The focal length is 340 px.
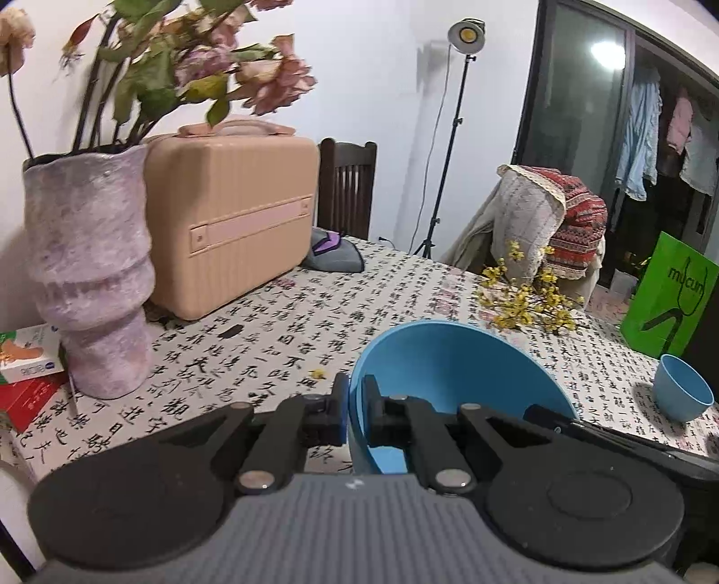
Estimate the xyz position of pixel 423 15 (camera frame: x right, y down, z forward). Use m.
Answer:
(0.350, -1.488, 1.273)

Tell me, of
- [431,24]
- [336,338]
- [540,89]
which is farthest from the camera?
[540,89]

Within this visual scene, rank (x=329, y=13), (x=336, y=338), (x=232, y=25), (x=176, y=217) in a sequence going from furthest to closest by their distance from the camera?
(x=329, y=13)
(x=336, y=338)
(x=176, y=217)
(x=232, y=25)

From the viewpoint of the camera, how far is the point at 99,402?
0.27m

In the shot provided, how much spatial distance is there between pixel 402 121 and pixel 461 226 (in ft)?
2.29

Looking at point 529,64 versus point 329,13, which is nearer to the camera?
point 329,13

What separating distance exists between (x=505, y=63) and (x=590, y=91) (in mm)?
627

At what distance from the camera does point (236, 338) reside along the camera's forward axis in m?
0.43

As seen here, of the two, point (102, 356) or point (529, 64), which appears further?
point (529, 64)

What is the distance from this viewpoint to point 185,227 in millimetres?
348

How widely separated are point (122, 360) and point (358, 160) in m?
1.05

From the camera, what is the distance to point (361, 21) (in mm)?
821

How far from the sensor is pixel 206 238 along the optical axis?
381 millimetres

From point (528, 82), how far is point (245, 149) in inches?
78.45

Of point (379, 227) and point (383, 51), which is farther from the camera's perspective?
point (379, 227)

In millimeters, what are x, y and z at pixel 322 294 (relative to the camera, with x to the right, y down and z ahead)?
(-57, -8, 574)

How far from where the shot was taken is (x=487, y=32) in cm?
141.7

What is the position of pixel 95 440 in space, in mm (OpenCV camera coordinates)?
(-257, 139, 235)

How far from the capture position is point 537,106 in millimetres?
1617

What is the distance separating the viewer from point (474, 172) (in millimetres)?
1768

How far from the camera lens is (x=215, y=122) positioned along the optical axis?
0.25 meters

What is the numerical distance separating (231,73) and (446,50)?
1.88m

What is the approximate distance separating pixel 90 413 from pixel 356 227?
3.735ft
